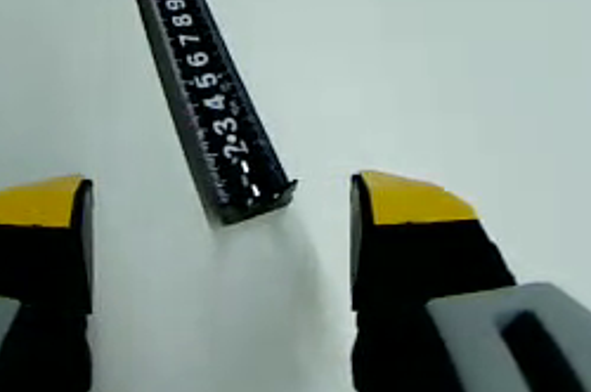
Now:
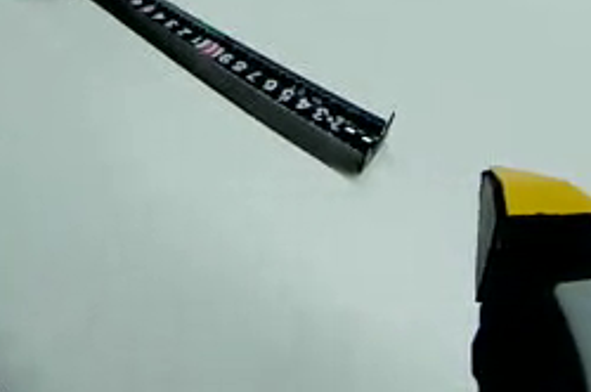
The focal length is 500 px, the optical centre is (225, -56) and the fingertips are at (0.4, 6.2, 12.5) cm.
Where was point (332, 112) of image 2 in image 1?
[239, 131]
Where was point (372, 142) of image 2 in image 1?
[259, 198]
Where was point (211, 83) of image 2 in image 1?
[148, 25]
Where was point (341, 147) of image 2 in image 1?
[214, 185]
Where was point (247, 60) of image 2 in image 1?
[195, 16]
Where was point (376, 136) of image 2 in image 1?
[269, 194]
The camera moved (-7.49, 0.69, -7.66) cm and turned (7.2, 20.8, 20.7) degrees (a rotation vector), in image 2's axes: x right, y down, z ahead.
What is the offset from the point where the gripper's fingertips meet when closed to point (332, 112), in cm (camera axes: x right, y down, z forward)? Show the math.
In image 1: (239, 131)
Lens distortion: small
With the camera's turn undone = (239, 131) rotated by (-7.2, -20.8, -20.7) degrees = (136, 229)
Parallax in x = 136 - 332 = -196 px
Pixels from centre = 136 - 225 = -89 px
Depth = (focal length * move right - pixels from centre * move ahead) / parallax = (500 * (-7.49) - (-89) * (-7.66)) / (-196) = (-3745 - 681.74) / (-196) = -4426.74 / (-196) = 22.6 cm
Right of the camera: about 5.1 cm
Down from the camera: about 8.0 cm
Offset = (right, down, depth) - fingertips = (5.1, 8.0, 22.6) - (0.4, 6.2, 12.5) = (4.7, 1.8, 10.1) cm
Would the fingertips close on that exact spot? no
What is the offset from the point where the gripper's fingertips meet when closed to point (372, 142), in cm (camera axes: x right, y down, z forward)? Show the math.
In image 1: (259, 198)
Lens distortion: large, but it has little effect on this depth
With the camera's turn undone = (259, 198) rotated by (-7.2, -20.8, -20.7) degrees = (183, 287)
Parallax in x = 183 - 372 = -189 px
Pixels from centre = 183 - 225 = -42 px
Depth = (focal length * move right - pixels from centre * move ahead) / parallax = (500 * (-7.49) - (-42) * (-7.66)) / (-189) = (-3745 - 321.72) / (-189) = -4066.72 / (-189) = 21.5 cm
Right of the camera: about 6.9 cm
Down from the camera: about 9.3 cm
Offset = (right, down, depth) - fingertips = (6.9, 9.3, 21.5) - (0.4, 6.2, 12.5) = (6.5, 3.1, 9.0) cm
Would the fingertips close on that exact spot? no
